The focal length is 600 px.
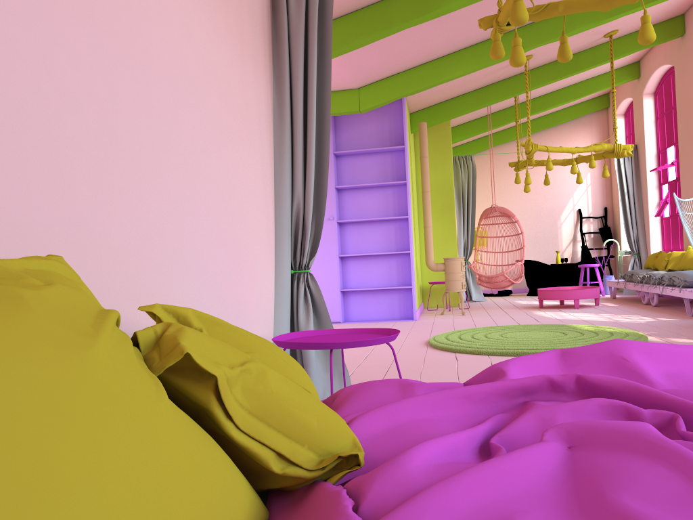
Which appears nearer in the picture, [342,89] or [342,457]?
[342,457]

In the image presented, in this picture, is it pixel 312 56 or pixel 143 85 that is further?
pixel 312 56

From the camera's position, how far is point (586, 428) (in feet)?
3.76

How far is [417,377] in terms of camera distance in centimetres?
403

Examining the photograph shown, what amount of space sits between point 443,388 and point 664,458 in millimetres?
783

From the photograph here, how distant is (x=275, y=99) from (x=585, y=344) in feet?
10.2

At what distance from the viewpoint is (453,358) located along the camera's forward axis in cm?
476

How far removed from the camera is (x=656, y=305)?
27.2 feet

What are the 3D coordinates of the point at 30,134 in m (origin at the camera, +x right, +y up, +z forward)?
(-0.77, 0.32, 1.46)

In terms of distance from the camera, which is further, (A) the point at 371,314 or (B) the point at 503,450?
(A) the point at 371,314

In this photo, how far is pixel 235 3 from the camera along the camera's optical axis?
3005 mm

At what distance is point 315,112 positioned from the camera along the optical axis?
3.54m

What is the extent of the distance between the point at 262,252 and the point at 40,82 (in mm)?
1798

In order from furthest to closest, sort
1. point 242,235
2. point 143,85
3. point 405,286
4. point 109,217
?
point 405,286 → point 242,235 → point 143,85 → point 109,217

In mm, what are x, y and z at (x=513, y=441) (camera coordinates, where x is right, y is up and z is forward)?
(359, -376, 1292)

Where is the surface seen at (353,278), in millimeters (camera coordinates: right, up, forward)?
(99, -163, 8389)

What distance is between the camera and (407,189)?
803cm

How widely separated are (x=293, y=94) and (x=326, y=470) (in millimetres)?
2807

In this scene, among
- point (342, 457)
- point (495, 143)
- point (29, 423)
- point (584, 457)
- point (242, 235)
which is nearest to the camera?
point (29, 423)

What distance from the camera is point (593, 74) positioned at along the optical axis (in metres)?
10.5

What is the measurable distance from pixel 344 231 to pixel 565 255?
21.4ft

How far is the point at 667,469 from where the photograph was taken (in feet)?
3.24

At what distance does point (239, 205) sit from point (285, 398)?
1.84 metres
